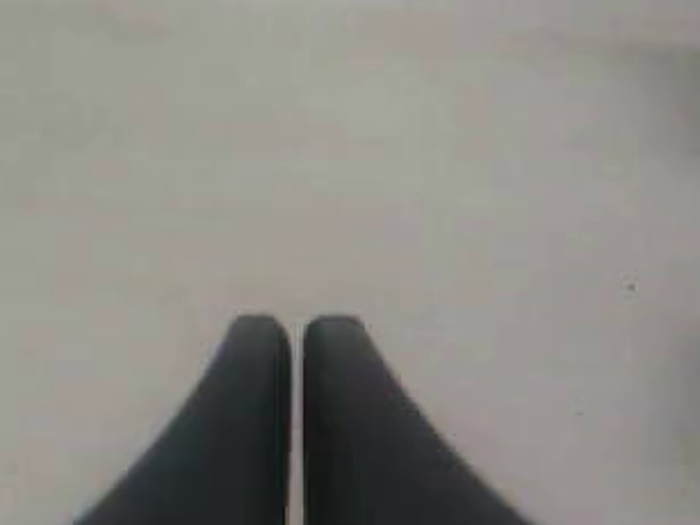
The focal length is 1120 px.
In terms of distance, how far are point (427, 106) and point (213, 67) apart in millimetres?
113

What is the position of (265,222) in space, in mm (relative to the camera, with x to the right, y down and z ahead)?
(-35, -17, 467)

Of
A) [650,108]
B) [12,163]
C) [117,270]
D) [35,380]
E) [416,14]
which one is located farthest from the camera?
[416,14]

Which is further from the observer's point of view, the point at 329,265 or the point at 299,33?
the point at 299,33

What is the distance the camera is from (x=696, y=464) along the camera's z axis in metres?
0.382

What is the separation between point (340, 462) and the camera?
8.5 cm

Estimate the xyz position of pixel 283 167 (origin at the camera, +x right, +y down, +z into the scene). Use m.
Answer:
(-0.030, -0.042, 0.500)

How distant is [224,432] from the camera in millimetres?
90

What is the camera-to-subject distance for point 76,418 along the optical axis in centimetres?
37.5

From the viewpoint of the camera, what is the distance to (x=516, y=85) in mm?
579

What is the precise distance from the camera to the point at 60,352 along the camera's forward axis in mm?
399

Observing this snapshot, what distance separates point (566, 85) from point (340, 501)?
1.731ft

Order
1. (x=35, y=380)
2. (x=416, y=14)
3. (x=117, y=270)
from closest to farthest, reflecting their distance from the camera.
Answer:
(x=35, y=380)
(x=117, y=270)
(x=416, y=14)

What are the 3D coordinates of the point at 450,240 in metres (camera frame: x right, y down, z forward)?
(0.041, -0.009, 0.467)

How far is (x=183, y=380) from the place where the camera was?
0.395 meters

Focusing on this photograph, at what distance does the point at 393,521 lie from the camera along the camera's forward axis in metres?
0.076

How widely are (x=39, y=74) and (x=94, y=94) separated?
3.4cm

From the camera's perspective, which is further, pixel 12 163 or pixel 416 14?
pixel 416 14

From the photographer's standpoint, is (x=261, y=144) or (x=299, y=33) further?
(x=299, y=33)

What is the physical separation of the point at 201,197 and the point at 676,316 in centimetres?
19.7

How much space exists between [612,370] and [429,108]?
18.8 centimetres

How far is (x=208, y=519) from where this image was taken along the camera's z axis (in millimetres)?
77

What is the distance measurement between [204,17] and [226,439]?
552 mm
